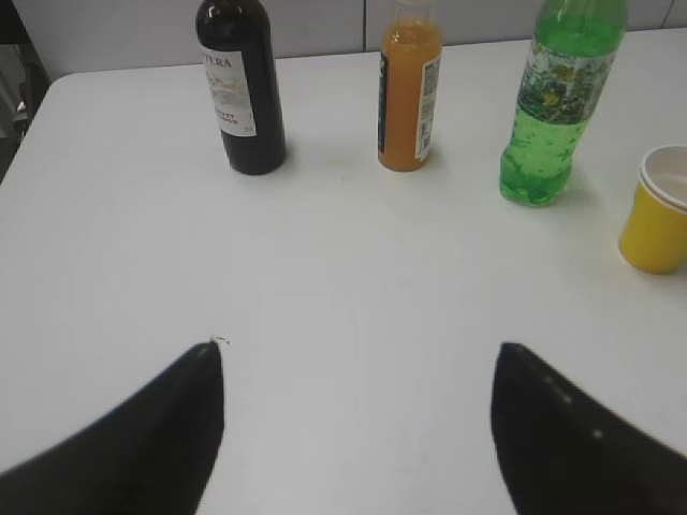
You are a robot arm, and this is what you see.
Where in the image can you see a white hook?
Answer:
I'd need a view that shows the white hook, and this one doesn't.
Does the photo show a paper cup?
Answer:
Yes.
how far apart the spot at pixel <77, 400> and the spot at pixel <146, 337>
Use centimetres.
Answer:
Roughly 5.9cm.
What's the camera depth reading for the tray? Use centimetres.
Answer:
I can't see the tray here.
